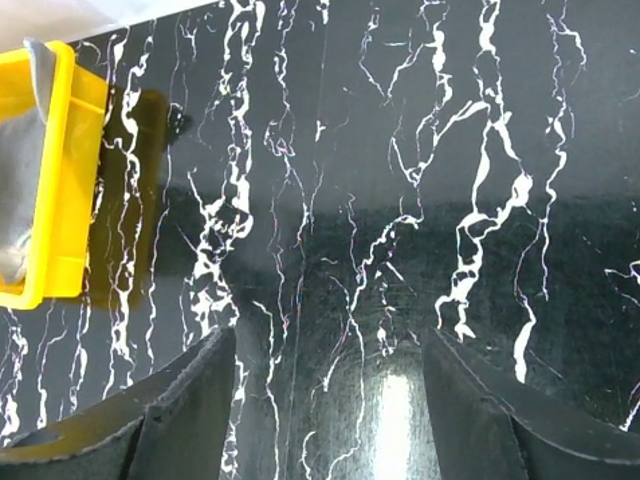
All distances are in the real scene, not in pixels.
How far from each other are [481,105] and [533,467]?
31.6 cm

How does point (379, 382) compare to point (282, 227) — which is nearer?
point (379, 382)

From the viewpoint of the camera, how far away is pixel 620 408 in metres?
0.281

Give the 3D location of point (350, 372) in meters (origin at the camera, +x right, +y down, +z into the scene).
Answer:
(0.022, 0.093, 0.366)

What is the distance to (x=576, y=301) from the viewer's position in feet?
0.986

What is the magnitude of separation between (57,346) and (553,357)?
18.44 inches

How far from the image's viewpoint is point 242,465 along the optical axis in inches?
15.76

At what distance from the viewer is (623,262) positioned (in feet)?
0.957

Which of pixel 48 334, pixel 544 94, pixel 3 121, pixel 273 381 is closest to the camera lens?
pixel 544 94

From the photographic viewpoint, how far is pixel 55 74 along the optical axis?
0.488 m

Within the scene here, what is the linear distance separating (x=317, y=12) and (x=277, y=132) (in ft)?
0.325

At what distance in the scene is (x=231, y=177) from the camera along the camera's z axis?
17.62 inches

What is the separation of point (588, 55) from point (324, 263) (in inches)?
8.56

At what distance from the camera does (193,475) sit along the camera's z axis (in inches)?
4.03

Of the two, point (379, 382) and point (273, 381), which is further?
point (273, 381)

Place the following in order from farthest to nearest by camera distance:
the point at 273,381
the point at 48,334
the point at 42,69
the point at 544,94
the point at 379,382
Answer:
the point at 48,334
the point at 42,69
the point at 273,381
the point at 379,382
the point at 544,94

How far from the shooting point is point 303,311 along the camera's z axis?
393mm

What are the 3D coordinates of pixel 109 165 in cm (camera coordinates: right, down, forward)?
(-20.8, -7.3, 53.0)

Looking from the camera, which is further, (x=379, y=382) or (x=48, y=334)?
(x=48, y=334)

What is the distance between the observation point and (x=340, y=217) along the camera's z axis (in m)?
0.389

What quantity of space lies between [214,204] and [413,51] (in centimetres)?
20.2

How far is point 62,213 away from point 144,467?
47.4 cm

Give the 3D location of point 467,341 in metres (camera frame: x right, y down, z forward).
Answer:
(0.094, 0.065, 0.329)
